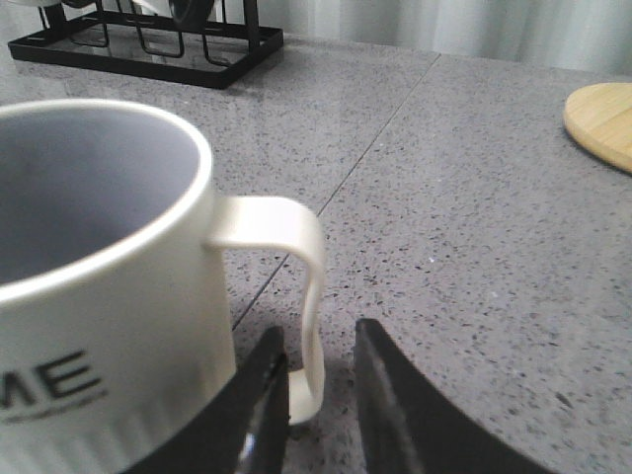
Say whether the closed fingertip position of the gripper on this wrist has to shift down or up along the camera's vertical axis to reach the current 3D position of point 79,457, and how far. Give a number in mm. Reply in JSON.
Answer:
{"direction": "down", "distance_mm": 17}

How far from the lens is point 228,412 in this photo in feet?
0.254

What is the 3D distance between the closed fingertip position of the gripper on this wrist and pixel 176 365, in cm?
3.4

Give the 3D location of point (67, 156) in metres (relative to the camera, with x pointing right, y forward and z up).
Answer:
(-0.066, 0.132, 0.019)

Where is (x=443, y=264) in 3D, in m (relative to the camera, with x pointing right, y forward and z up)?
(0.060, 0.225, -0.018)

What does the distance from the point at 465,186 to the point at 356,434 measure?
0.167m

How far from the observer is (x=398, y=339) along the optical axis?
0.189 metres

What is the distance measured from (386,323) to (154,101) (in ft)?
0.890

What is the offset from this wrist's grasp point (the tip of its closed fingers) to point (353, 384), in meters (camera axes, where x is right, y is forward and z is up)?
(0.011, 0.056, -0.024)

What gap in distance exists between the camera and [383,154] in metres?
0.309

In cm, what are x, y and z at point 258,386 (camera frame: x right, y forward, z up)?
(-1.0, 8.5, -2.8)

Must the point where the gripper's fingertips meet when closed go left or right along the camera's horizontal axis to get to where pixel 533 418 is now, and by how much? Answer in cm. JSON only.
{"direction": "right", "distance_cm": 7.0}

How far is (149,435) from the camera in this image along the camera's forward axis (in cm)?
11.0

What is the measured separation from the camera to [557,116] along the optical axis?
14.03 inches

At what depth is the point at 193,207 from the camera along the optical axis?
0.092 m

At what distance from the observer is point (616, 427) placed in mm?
161

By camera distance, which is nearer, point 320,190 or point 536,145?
point 320,190

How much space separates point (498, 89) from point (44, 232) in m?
0.360

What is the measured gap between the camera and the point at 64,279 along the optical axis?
77 mm

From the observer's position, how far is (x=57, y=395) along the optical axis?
9.0cm

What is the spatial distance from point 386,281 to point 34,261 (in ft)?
0.445

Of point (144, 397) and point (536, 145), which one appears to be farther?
point (536, 145)

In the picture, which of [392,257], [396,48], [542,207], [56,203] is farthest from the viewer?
[396,48]

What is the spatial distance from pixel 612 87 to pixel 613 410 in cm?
27.6

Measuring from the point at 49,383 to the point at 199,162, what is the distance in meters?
0.050

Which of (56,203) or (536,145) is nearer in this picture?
(56,203)

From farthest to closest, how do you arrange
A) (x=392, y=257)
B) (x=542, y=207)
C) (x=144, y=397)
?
(x=542, y=207)
(x=392, y=257)
(x=144, y=397)
